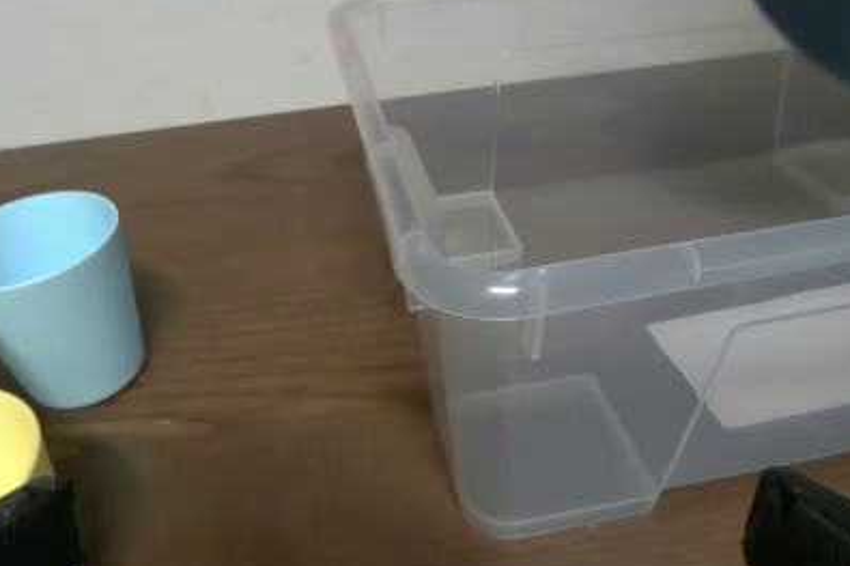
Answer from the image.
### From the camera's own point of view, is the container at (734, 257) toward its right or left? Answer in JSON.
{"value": "right"}

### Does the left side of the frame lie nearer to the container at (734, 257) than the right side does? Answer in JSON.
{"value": "no"}

